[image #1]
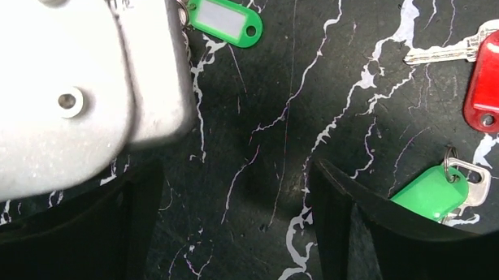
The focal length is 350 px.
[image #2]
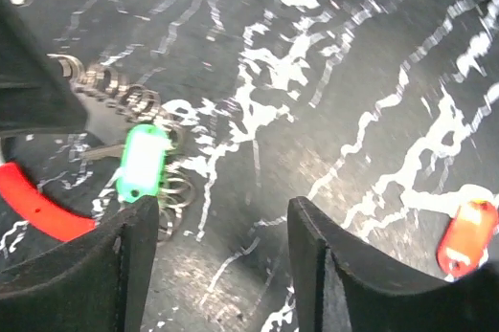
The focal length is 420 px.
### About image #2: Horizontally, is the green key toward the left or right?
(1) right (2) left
2

